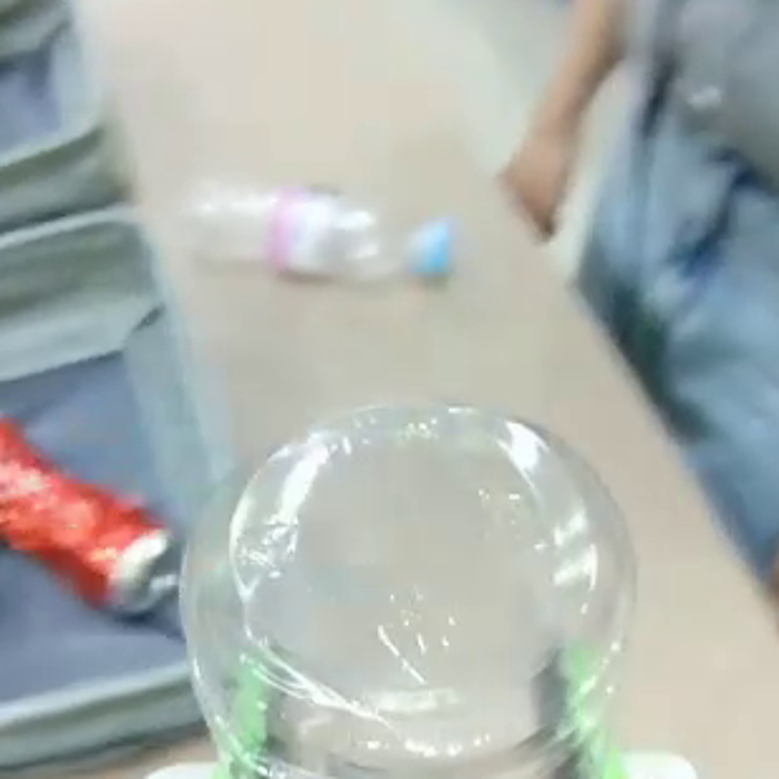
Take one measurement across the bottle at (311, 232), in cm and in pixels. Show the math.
Actual span ≈ 16.2 cm
Edges: (198, 226), (453, 240)
Span in pixels = √((453 − 198)² + (240 − 226)²) = 255 px
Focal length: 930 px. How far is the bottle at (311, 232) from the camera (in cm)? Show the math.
Depth = focal length × actual span / span in pixels = 930 × 16.2 / 255 = 59.1 cm
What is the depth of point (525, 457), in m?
0.116
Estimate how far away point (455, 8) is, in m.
2.356
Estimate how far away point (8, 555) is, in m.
0.481
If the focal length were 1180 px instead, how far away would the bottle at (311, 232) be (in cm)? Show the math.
Depth = focal length × actual span / span in pixels = 1180 × 16.2 / 255 = 75.0 cm
